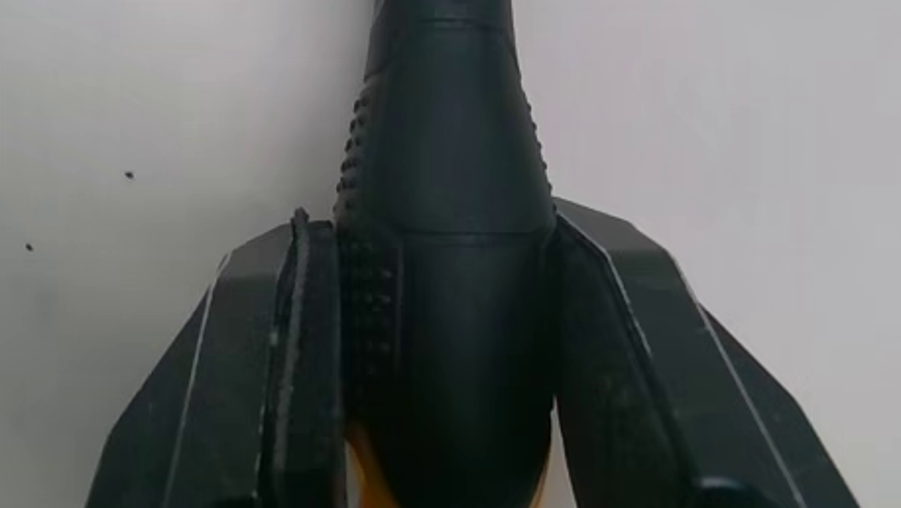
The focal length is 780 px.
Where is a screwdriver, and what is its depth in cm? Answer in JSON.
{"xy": [443, 191], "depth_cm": 7.9}
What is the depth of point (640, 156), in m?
0.101
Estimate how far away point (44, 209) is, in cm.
10.2
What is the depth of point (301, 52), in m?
0.104
